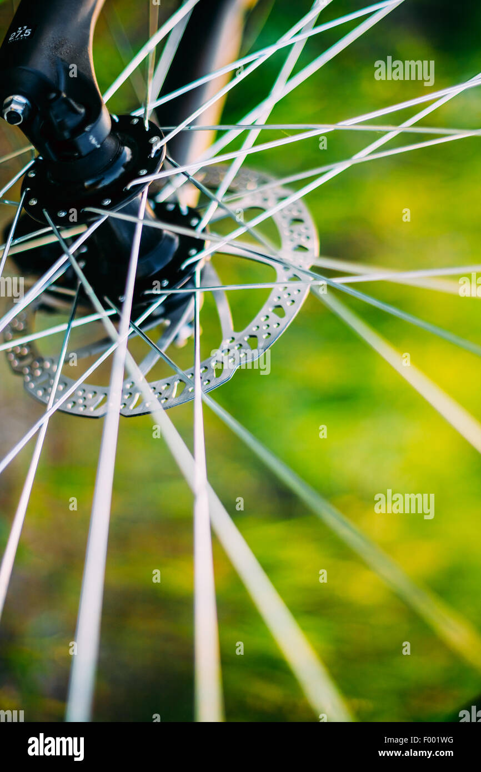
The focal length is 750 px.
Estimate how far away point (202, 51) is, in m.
0.395
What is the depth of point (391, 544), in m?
0.542
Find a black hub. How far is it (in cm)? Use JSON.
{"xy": [116, 257], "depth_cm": 35.1}
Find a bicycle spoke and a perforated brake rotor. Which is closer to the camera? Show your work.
Bicycle spoke: pixel (100, 520), depth: about 25.1 cm
Perforated brake rotor: pixel (231, 340), depth: about 38.6 cm
Depths: 25.1 < 38.6
Answer: bicycle spoke
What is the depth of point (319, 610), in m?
0.545
